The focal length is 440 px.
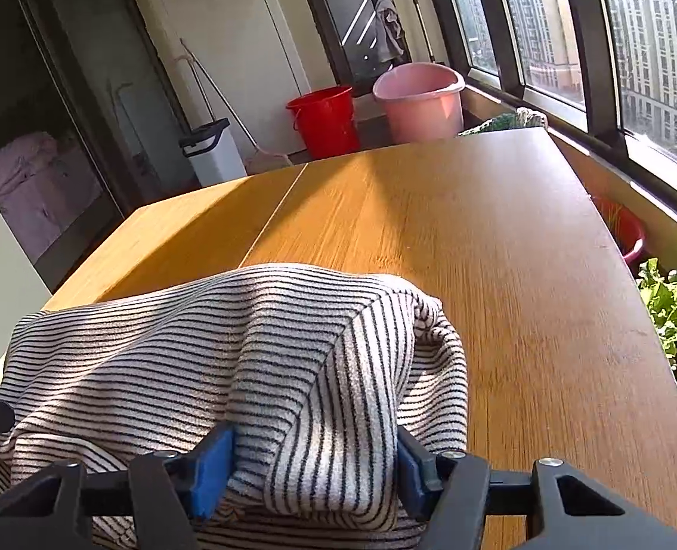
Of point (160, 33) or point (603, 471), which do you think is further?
point (160, 33)

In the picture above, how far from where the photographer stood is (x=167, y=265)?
390 mm

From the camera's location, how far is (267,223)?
15.74 inches

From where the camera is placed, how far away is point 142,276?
0.388m

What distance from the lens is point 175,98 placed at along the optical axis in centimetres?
222.8

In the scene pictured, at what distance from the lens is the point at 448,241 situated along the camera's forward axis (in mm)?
291

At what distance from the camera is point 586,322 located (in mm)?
196

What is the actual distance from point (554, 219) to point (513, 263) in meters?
0.061

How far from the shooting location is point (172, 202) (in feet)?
1.834

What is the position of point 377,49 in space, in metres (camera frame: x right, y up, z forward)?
(0.226, 1.249, 2.233)

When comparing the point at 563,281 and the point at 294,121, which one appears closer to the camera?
the point at 563,281

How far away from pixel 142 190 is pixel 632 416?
5.760ft

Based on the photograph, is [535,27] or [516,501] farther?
[535,27]

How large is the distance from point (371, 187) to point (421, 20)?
220.7 centimetres

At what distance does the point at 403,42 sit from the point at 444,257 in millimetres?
2318

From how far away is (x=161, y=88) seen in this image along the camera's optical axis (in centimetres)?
217.0

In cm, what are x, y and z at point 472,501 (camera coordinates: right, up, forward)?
(2.4, -3.9, 6.9)
